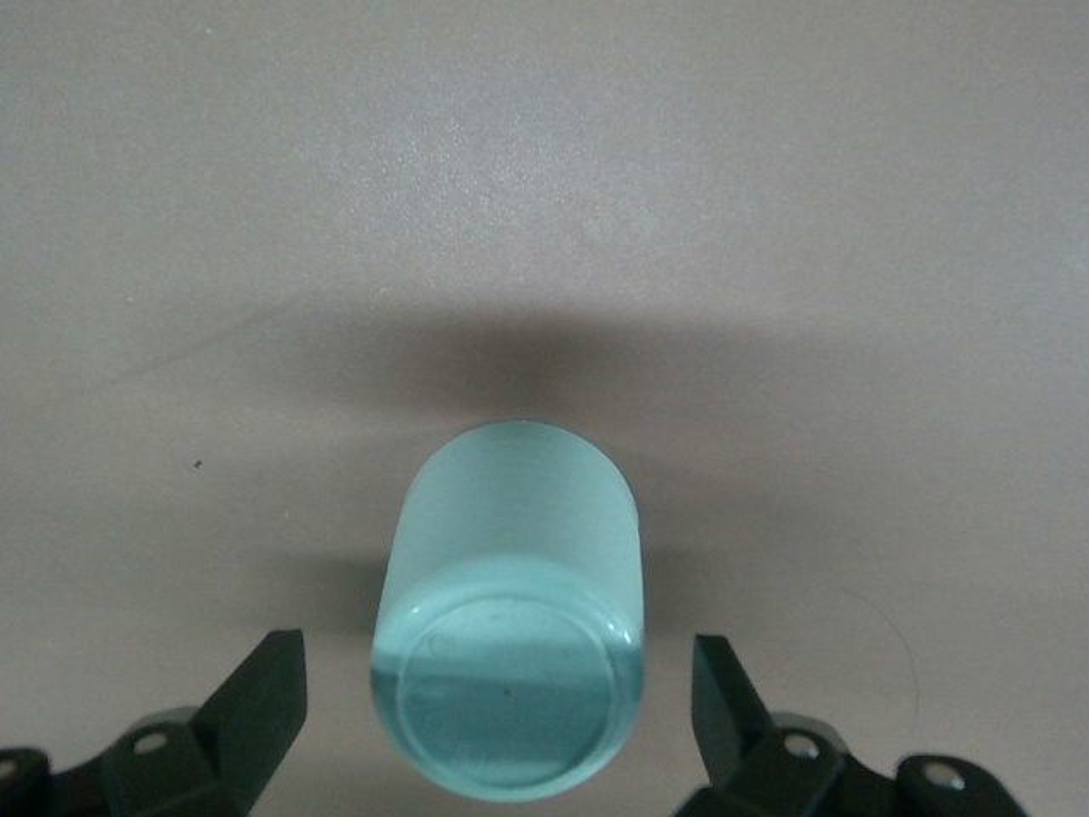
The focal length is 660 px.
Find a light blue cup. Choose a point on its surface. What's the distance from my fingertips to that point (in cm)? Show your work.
Where the fingertips would meet: pixel (505, 650), depth ≈ 16.4 cm
Light blue cup: pixel (507, 654), depth ≈ 12.9 cm
Ahead = object depth - fingertip depth = 12.9 - 16.4 = -3.5 cm
Right of the fingertips ≈ 0.3 cm
Down from the fingertips ≈ -1.2 cm
Straight-line distance = √(ahead² + right² + down²) = √((-3.5)² + 0.3² + (-1.2)²) = 3.7 cm
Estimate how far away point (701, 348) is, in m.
0.198
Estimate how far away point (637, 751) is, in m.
0.226
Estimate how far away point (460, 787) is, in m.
0.136
